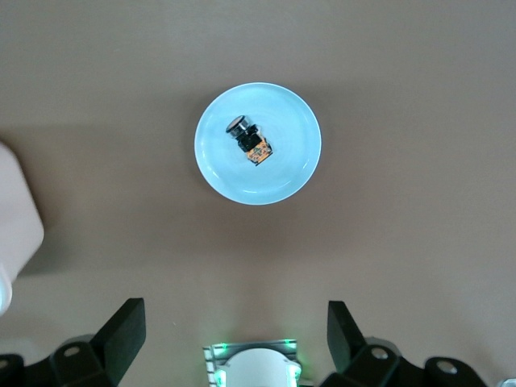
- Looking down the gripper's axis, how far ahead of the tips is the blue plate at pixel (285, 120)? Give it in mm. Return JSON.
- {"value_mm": 312}
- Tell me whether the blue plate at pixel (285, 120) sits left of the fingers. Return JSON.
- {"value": false}
